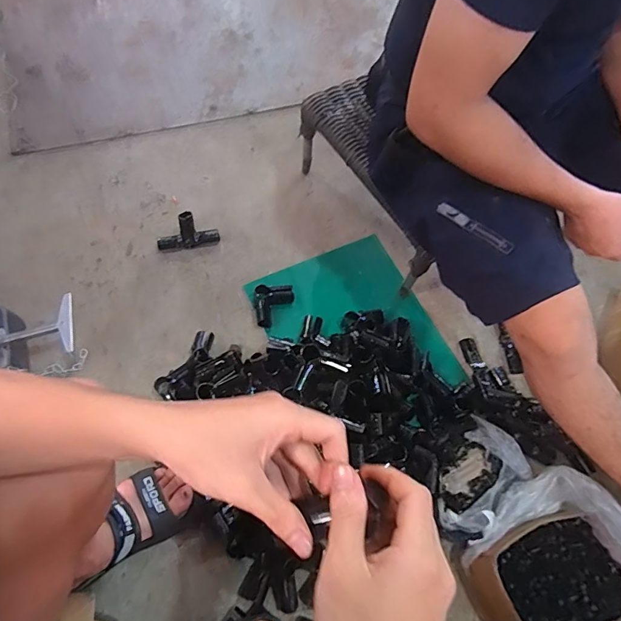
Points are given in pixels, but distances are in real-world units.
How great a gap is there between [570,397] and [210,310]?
0.607 m

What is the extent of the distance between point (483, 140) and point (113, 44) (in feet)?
3.470

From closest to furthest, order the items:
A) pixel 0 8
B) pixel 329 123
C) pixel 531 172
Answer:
pixel 531 172
pixel 329 123
pixel 0 8

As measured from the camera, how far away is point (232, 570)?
71.0 cm

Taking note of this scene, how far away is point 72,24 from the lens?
45.44 inches

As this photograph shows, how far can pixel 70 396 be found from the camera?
1.042 feet

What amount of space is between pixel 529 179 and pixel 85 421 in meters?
0.612

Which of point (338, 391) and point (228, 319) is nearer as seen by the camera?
point (338, 391)

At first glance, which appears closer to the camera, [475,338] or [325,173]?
[475,338]

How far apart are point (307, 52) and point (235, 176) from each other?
45.1cm

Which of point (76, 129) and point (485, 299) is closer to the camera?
point (485, 299)

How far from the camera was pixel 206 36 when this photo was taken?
1220 mm

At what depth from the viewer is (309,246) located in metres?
0.982

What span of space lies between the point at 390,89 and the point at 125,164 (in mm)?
608

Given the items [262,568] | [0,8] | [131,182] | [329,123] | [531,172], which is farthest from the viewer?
[0,8]

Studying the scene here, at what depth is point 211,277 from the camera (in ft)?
2.998

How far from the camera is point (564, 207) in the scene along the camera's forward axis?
2.187ft

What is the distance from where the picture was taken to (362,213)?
1.036 m

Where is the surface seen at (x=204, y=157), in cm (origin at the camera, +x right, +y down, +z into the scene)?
(-25.1, -36.2, 104.2)

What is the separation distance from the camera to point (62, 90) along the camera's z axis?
3.482 ft

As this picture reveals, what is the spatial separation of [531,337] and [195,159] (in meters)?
0.795

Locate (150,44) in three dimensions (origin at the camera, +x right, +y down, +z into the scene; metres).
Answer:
(-0.435, -0.719, 1.175)

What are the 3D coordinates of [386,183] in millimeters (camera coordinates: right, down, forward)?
(125, -213, 766)
